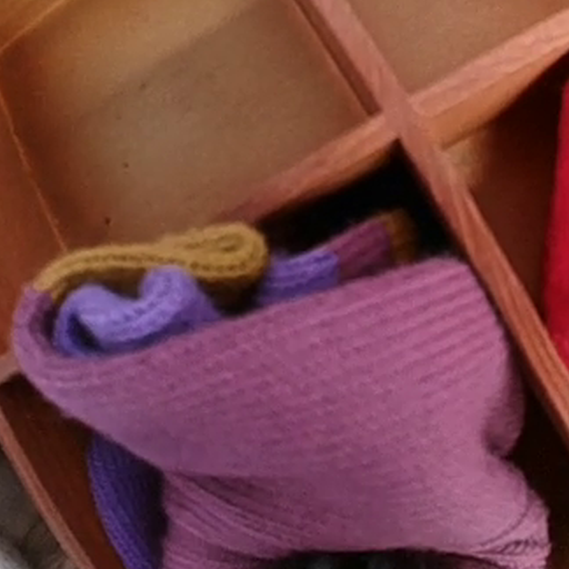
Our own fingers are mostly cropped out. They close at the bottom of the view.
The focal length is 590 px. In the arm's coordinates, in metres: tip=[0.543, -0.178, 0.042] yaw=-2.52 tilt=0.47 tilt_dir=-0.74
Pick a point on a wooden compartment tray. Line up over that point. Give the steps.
Wooden compartment tray: at (71, 25)
Going straight down, the gripper lands at: (371, 475)
Offset right in the image ~ -0.076 m
Offset up in the image ~ 0.107 m
Image right, in the arm's axes = (cos(yaw), sin(yaw)) = (cos(-2.52), sin(-2.52)) = (-0.813, -0.582)
Image up, in the arm's axes = (-sin(yaw), cos(yaw)) = (0.582, -0.813)
Move = offset right * image right + offset up * image up = -0.076 * (-0.813, -0.582) + 0.107 * (0.582, -0.813) = (0.124, -0.043) m
Target = tip + move = (0.543, -0.178) + (0.124, -0.043) = (0.667, -0.221) m
Length of the move = sqrt(0.124**2 + (-0.043)**2) = 0.131 m
Already lined up (within 0.02 m)? 0.131 >= 0.02, so no
